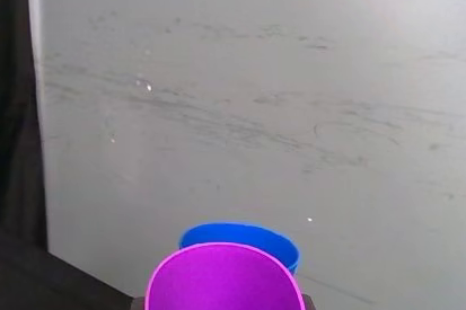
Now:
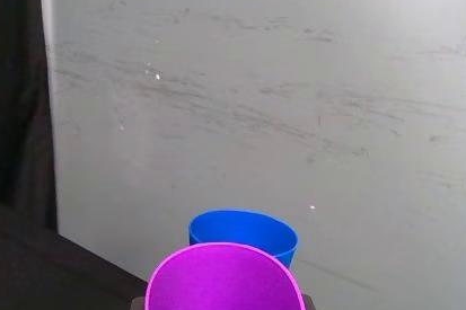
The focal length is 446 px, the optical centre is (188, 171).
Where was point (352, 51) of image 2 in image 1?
[348, 58]
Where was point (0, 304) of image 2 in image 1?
out of view
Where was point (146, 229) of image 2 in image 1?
[138, 244]
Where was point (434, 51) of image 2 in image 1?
[433, 56]
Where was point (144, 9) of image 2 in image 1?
[135, 19]
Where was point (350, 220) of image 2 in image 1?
[349, 232]
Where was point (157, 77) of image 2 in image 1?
[148, 88]
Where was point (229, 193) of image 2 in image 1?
[224, 206]
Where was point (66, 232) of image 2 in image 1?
[56, 251]
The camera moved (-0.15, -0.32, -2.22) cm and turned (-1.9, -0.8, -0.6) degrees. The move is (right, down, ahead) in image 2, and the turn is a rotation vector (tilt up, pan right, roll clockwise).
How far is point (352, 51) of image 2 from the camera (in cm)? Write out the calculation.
Same point in image 1: (348, 58)
Lens distortion: small
With the camera's turn undone = (348, 58) rotated by (1.9, 0.8, 0.6) degrees = (358, 43)
Shift in y = 43 - 51 = -8 px, too small to triangulate
Estimated depth: about 57.5 cm
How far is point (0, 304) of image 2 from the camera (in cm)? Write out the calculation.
Same point in image 1: out of view, so can't triangulate
Estimated depth: about 44.8 cm
